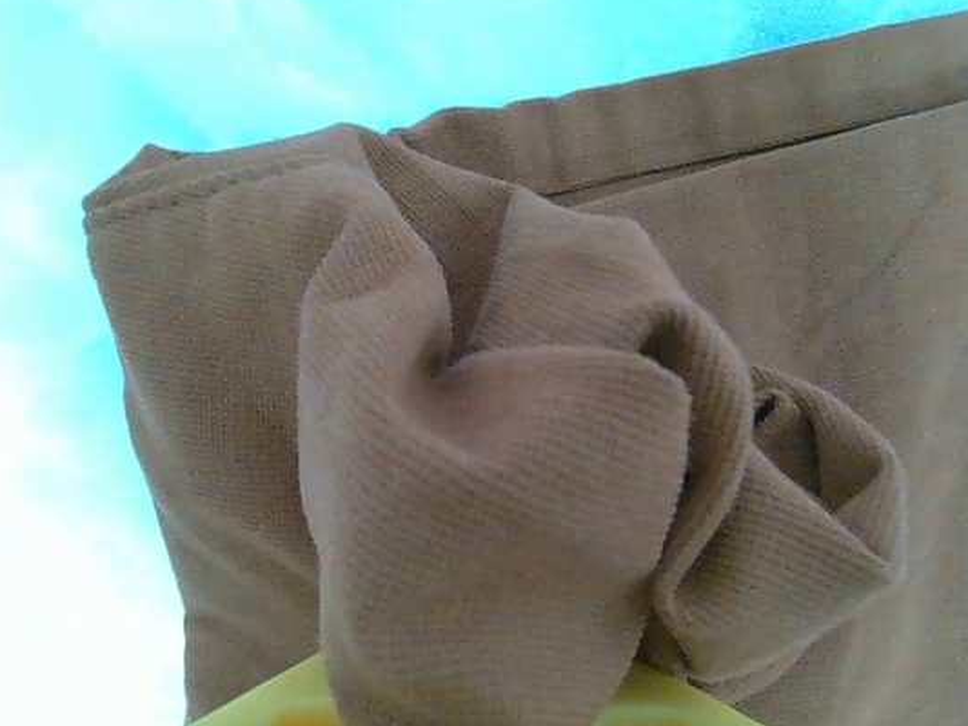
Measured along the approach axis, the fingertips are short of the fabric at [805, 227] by 8.0 centimetres.
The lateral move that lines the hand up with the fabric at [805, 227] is 6.6 centimetres right.
